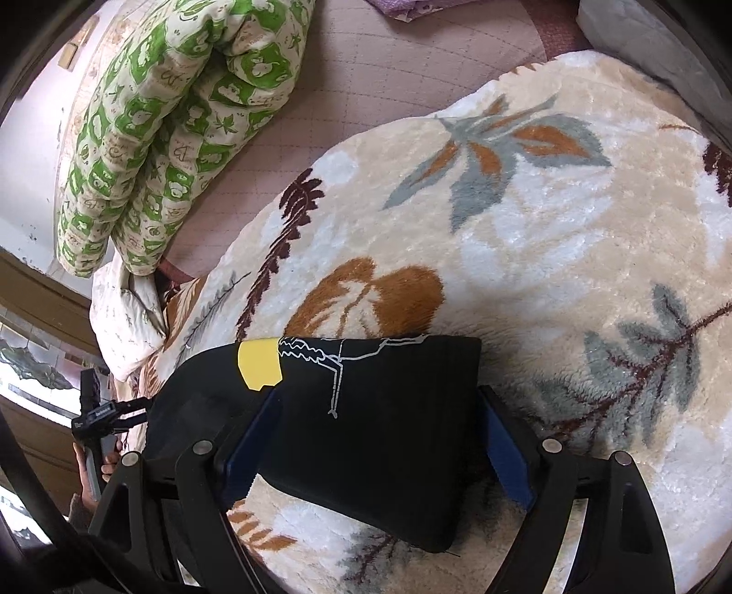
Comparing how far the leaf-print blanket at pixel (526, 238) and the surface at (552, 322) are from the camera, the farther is the leaf-print blanket at pixel (526, 238).
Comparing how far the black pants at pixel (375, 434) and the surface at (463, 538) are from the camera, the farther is the black pants at pixel (375, 434).
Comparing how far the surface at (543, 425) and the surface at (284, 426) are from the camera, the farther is the surface at (284, 426).
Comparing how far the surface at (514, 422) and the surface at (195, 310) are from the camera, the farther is the surface at (195, 310).
